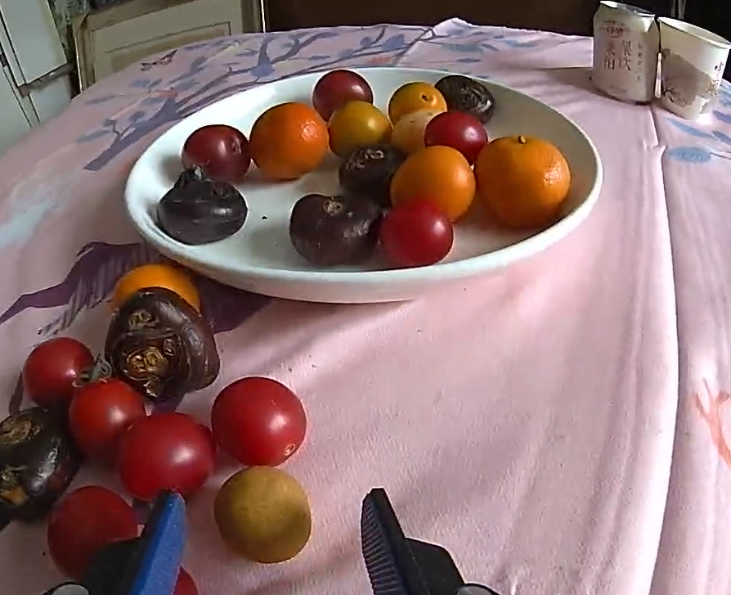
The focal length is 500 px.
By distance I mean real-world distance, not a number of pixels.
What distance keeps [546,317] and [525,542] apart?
98 mm

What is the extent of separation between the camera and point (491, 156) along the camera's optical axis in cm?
22.4

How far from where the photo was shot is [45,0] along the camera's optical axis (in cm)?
114.9

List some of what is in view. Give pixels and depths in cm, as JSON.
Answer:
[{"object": "olive-yellow fruit", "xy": [262, 514], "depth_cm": 12.4}]

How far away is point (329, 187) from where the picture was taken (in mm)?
276

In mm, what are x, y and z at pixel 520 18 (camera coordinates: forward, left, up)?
(1022, -388, 662)

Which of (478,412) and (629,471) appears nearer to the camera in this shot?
(629,471)

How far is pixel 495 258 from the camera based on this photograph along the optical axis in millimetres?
175

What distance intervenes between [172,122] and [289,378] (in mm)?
332

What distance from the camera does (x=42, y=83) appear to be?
1244 mm

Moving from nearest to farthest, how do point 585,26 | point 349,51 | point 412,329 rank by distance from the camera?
point 412,329
point 349,51
point 585,26

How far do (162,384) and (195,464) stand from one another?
1.62 inches

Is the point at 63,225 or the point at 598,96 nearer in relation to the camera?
the point at 63,225

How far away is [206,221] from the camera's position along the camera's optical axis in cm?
22.6

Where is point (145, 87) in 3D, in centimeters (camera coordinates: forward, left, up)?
(54.3, 25.6, 27.0)

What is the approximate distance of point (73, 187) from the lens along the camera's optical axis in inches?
13.59

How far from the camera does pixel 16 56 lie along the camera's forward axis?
1.125m

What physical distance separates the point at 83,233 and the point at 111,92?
376mm
